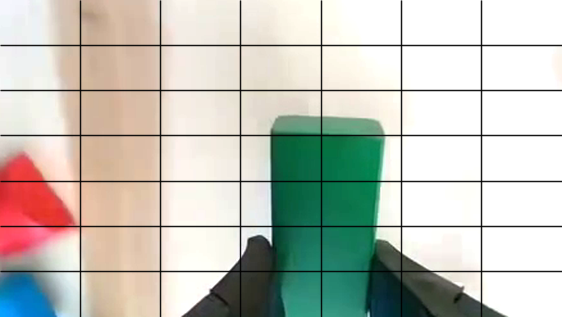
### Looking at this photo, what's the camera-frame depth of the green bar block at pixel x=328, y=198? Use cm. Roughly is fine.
9 cm

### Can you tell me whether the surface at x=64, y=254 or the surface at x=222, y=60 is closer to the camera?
the surface at x=222, y=60

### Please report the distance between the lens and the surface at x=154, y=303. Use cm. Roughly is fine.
19 cm

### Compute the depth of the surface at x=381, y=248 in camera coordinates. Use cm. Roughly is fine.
10 cm

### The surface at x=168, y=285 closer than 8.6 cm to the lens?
no

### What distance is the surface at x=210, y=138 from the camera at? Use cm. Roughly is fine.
16 cm

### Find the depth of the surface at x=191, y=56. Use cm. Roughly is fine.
16 cm

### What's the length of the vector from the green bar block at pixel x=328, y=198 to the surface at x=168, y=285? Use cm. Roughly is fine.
13 cm

